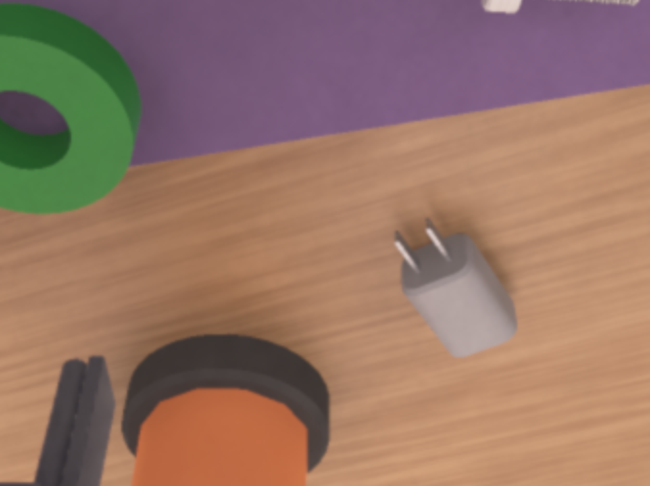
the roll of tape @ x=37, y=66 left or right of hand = left
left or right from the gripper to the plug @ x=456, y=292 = right
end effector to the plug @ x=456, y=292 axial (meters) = 0.17
